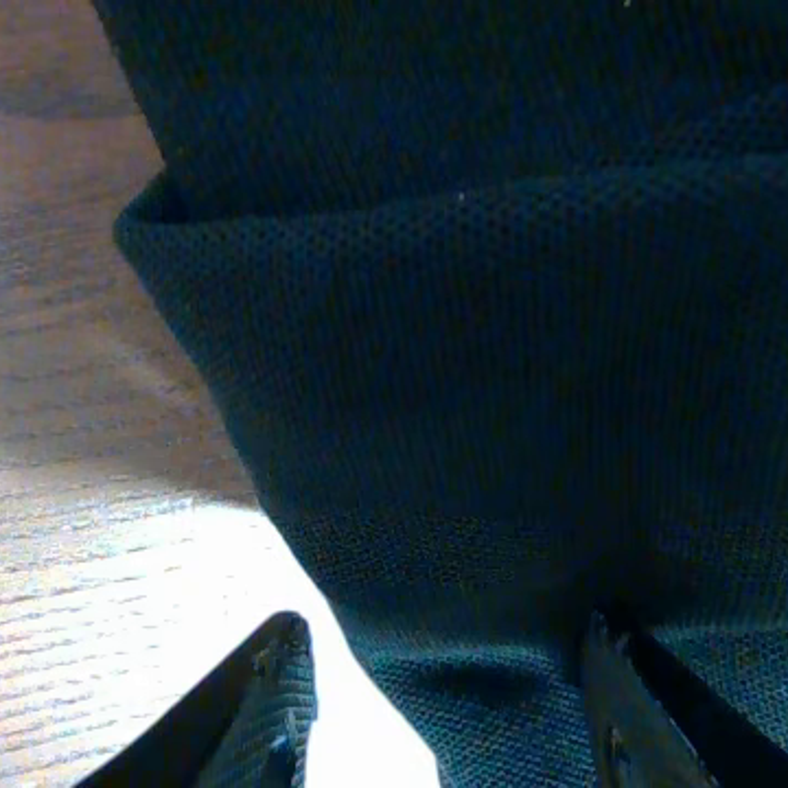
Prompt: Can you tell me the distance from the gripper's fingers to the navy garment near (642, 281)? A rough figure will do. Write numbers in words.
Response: Two inches

